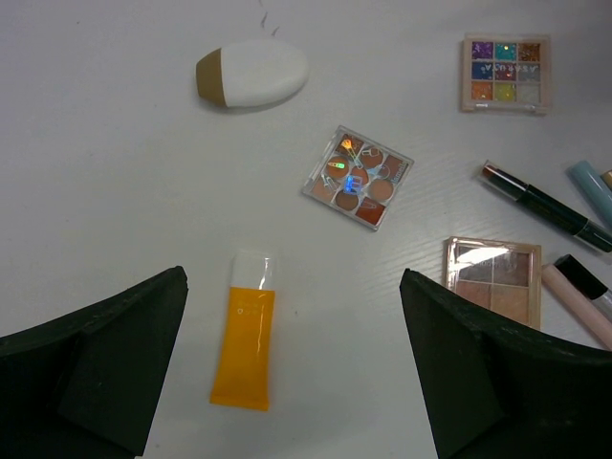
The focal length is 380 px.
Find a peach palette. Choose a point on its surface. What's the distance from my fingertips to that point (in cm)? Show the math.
Where the fingertips would meet: pixel (292, 276), depth ≈ 14.9 cm
Peach palette: pixel (358, 176), depth ≈ 31.4 cm
Forward = object depth − fingertip depth = 31.4 − 14.9 = 16.5 cm
Right of the fingertips ≈ 4.7 cm
Down from the fingertips ≈ -6.3 cm
Distance = √(forward² + right² + down²) = √(16.5² + 4.7² + (-6.3)²) = 18.3 cm
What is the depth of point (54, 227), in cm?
33.3
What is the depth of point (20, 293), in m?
0.324
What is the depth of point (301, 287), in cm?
30.2
